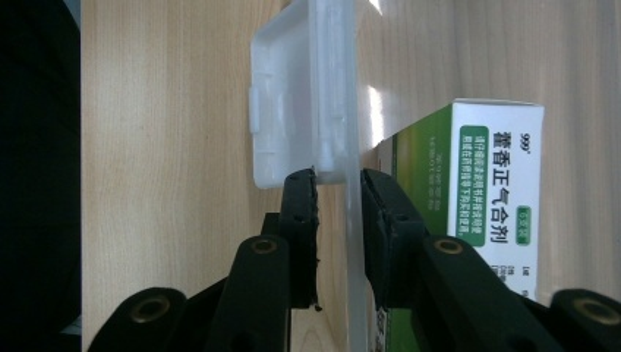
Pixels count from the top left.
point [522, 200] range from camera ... 0.10 meters.
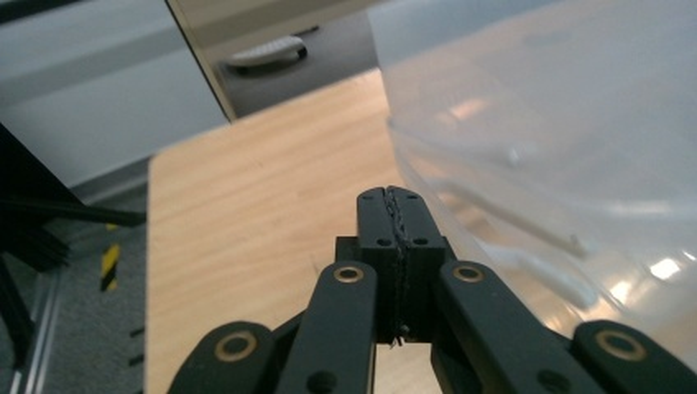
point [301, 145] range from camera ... 0.43 meters.
